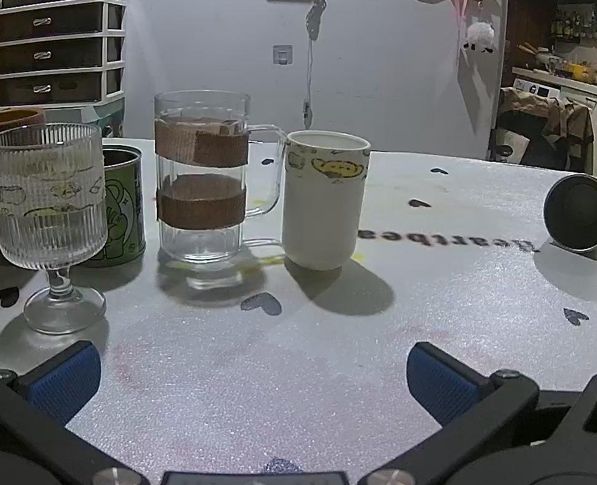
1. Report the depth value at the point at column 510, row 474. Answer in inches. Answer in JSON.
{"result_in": 2.3}
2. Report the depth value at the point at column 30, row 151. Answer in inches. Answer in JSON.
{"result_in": 8.3}
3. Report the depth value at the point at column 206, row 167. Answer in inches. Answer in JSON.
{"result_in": 13.1}
